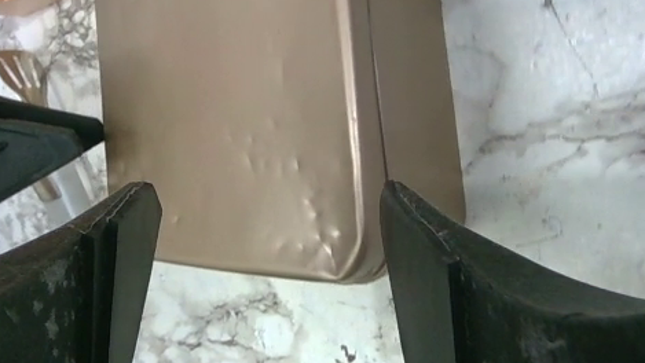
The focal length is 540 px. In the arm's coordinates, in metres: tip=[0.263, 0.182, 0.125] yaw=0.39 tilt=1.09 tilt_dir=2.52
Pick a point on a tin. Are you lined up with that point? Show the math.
Tin: pixel (230, 68)
Spot straight below the gripper: (440, 170)
Offset right in the picture: about -0.073 m
Offset up in the picture: about 0.043 m
Picture right, in the arm's axes = (cos(yaw), sin(yaw)) = (cos(0.39), sin(0.39)) = (0.925, 0.380)
Picture up, in the arm's axes = (-sin(yaw), cos(yaw)) = (-0.380, 0.925)
Move = offset right * picture right + offset up * picture up = -0.073 * (0.925, 0.380) + 0.043 * (-0.380, 0.925) = (-0.084, 0.012) m
Target = tip + move = (0.263, 0.182) + (-0.084, 0.012) = (0.179, 0.194) m
Distance to move = sqrt((-0.084)^2 + 0.012^2) = 0.085 m
Lined up (within 0.02 m)? 0.085 >= 0.02, so no
